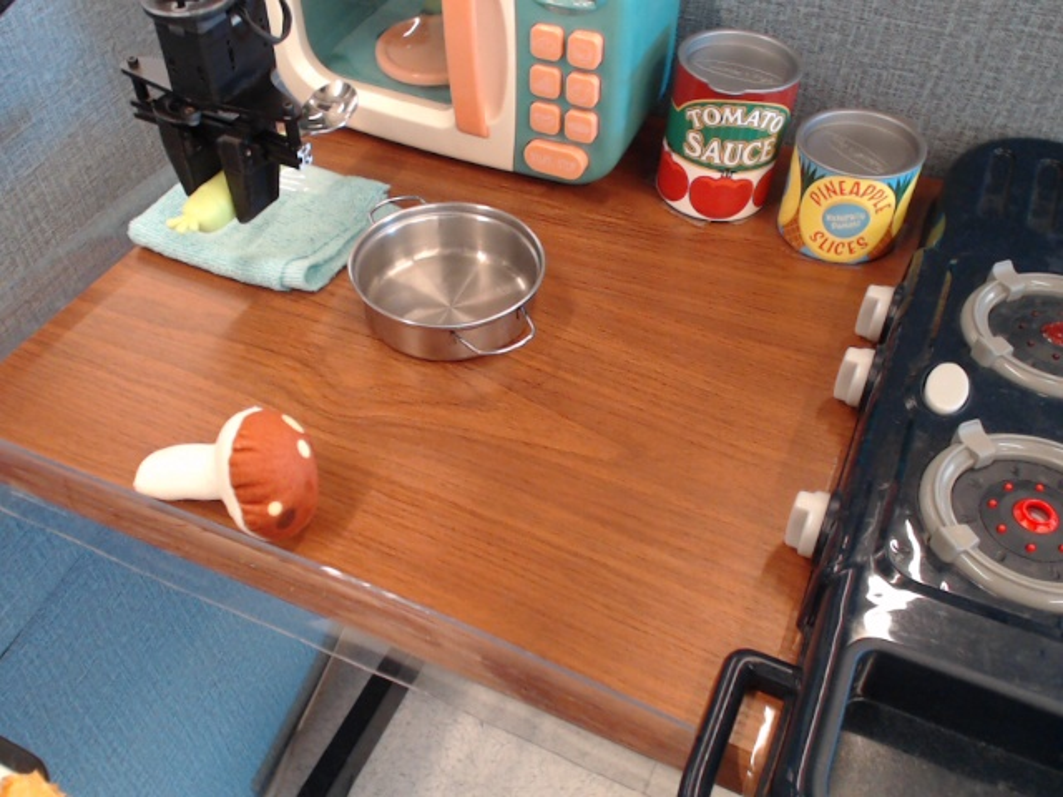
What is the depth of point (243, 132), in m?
0.483
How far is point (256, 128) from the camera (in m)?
0.484
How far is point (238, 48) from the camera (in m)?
0.474
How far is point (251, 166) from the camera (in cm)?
49.0
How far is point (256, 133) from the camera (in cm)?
48.5
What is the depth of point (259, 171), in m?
0.511
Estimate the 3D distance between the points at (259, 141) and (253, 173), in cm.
1.6
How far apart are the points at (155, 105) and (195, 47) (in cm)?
6.5
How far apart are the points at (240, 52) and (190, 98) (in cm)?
3.2
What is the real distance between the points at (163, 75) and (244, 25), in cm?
5.2
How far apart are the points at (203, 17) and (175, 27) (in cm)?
1.9
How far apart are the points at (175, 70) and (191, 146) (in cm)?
4.5
